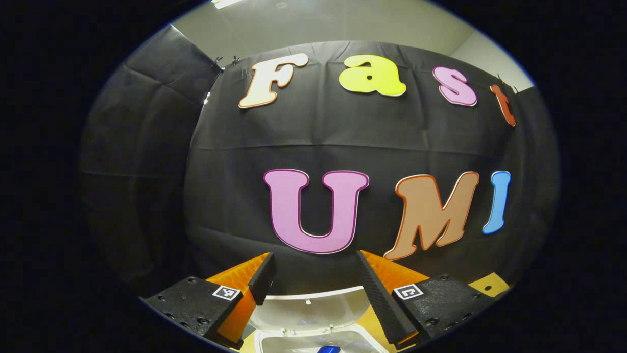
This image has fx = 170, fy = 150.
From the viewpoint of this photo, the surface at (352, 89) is 0.427 m away.
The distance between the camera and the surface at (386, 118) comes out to 0.397 m.
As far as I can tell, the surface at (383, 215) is 0.388 m from the camera.
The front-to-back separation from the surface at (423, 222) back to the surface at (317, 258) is 0.083 m.
